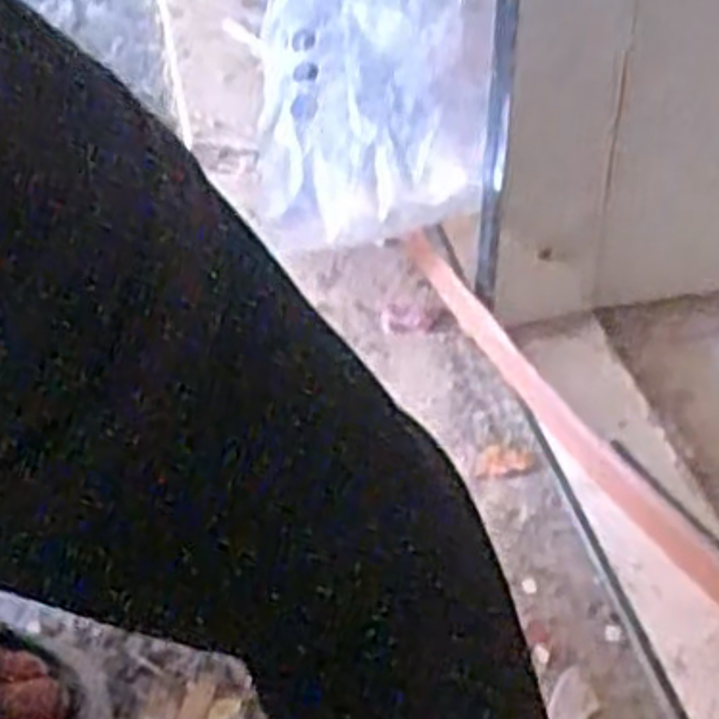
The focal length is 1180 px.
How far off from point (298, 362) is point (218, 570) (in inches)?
3.52

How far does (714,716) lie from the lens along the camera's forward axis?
595 millimetres

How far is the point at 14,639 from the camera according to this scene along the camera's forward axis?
0.632 metres

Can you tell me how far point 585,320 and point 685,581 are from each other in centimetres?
21.7

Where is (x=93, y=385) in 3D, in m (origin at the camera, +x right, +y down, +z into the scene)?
(-0.079, 0.007, 0.354)

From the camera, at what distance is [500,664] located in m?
0.361

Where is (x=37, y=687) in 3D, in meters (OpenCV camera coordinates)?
(-0.161, 0.162, 0.616)

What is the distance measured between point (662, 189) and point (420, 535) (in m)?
0.538

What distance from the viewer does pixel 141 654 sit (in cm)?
66.8

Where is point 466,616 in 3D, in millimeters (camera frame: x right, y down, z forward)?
(31, 75, 359)

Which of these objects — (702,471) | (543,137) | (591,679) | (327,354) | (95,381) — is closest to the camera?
(327,354)

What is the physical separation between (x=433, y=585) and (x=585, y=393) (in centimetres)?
40.0

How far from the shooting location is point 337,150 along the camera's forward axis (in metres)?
0.816

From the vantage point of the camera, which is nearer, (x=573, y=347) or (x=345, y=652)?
(x=345, y=652)

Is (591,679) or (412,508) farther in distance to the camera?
(591,679)

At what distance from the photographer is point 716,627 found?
0.625 m

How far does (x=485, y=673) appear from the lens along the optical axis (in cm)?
36.5

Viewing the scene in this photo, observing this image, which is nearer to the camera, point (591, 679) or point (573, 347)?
point (591, 679)

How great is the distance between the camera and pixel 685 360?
79.8cm

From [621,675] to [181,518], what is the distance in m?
0.360

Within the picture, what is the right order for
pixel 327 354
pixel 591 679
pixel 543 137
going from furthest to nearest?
pixel 543 137 → pixel 591 679 → pixel 327 354

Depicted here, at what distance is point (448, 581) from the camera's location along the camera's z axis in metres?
0.354

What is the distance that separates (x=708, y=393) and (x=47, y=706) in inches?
17.41
